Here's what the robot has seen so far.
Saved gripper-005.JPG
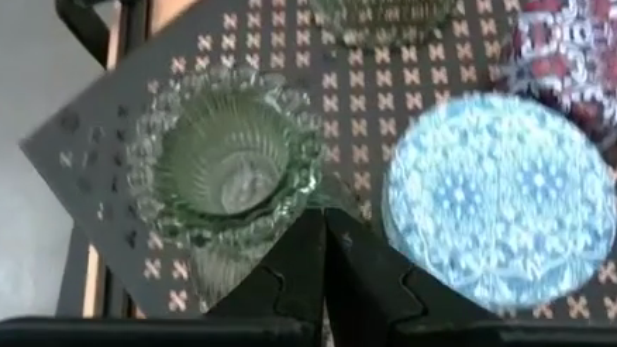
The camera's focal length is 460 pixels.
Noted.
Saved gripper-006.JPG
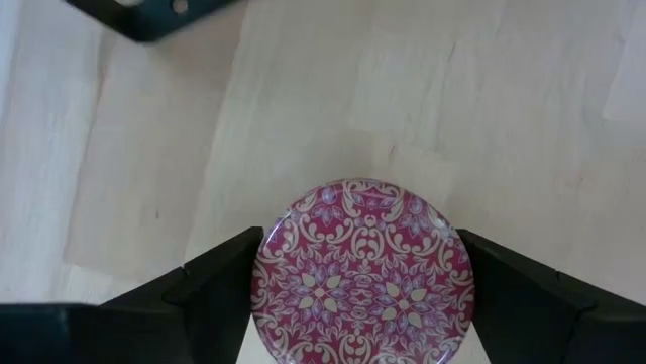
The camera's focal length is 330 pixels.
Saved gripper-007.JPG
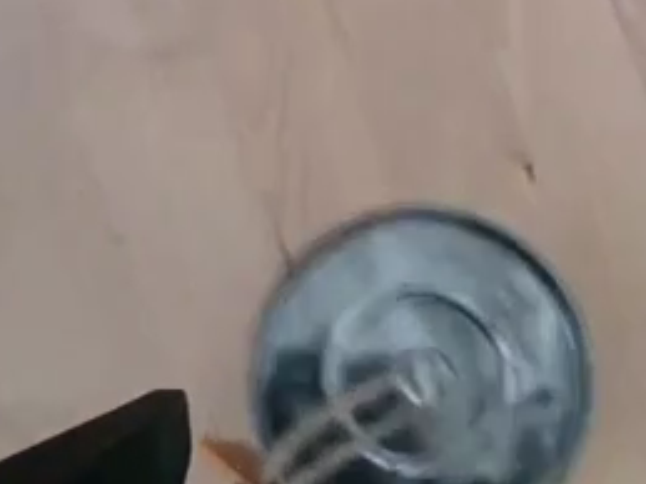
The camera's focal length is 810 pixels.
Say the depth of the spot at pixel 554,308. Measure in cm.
17.4 cm
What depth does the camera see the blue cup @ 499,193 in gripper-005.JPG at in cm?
13.2 cm
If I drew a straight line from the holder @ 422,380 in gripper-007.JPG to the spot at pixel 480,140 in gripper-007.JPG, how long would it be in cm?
12.4 cm
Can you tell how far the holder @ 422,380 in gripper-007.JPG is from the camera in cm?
17.1 cm
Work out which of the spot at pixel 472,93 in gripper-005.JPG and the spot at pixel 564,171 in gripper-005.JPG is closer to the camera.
the spot at pixel 564,171 in gripper-005.JPG
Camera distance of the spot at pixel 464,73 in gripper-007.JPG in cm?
27.7 cm
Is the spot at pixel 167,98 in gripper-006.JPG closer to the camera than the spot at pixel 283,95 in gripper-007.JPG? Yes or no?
yes
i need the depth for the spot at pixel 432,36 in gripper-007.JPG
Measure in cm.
27.9 cm
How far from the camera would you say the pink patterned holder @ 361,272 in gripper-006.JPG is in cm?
8.4 cm
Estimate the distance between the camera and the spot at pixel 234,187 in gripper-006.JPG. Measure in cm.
12.6 cm
